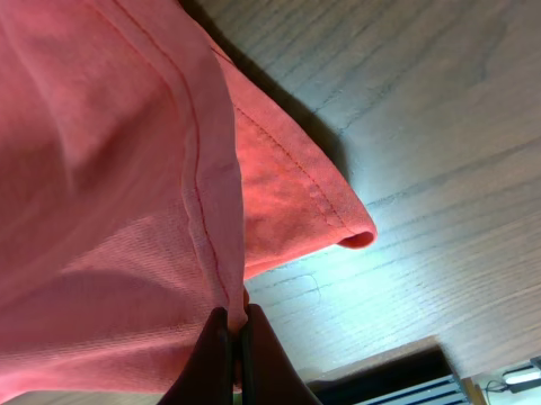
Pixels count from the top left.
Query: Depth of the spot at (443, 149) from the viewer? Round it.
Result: 19 centimeters
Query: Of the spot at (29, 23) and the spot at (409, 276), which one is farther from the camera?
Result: the spot at (409, 276)
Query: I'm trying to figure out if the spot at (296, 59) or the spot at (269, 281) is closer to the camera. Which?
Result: the spot at (296, 59)
